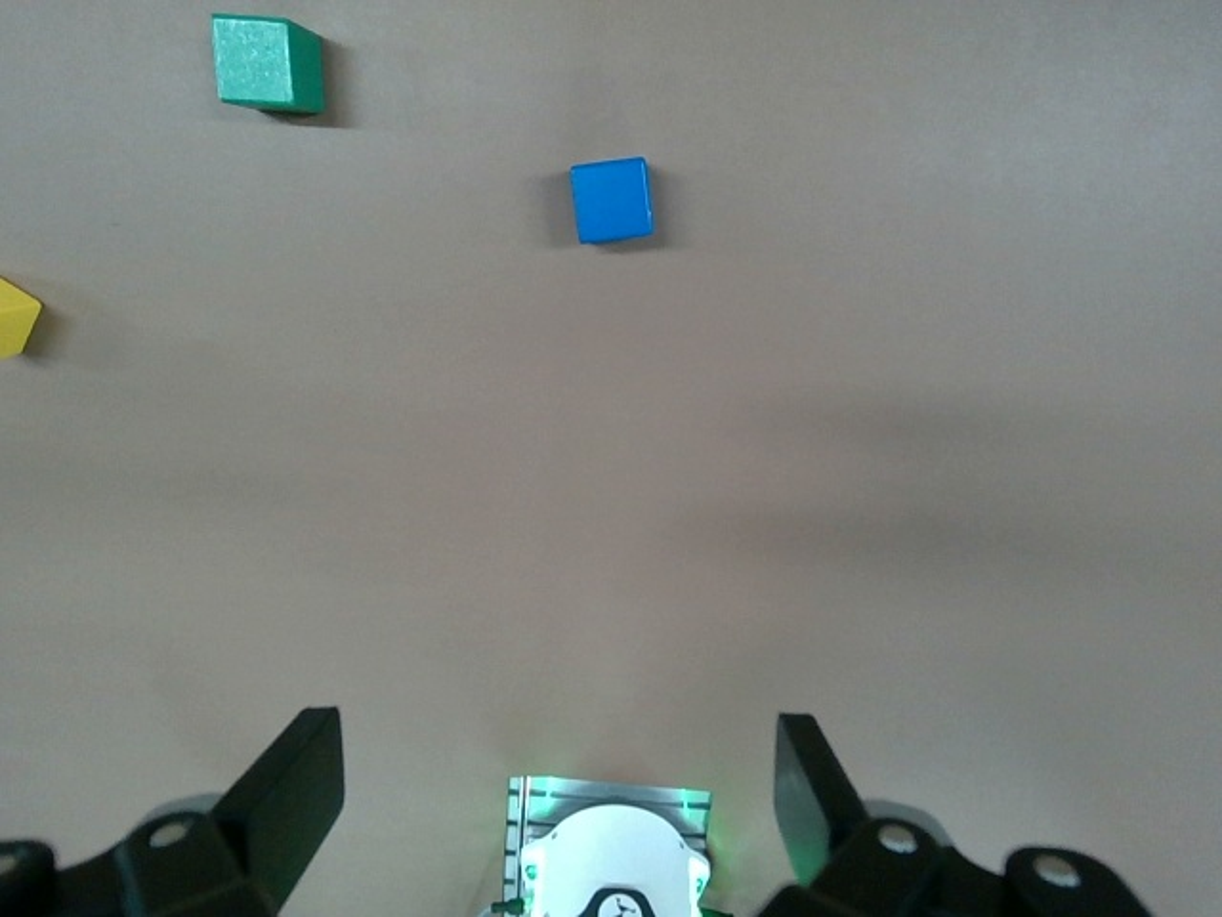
Q: Find the distance between the blue cube at [611, 197] and the camera. Answer in cm. Roughly is fine.
A: 48 centimeters
Q: Do you know how wide the blue cube at [611, 197] is (cm)? Roughly is fine.
A: 5 centimeters
Q: Could you estimate how far the green cube at [266, 60] is from the camera (cm)? Roughly is fine.
A: 46 centimeters
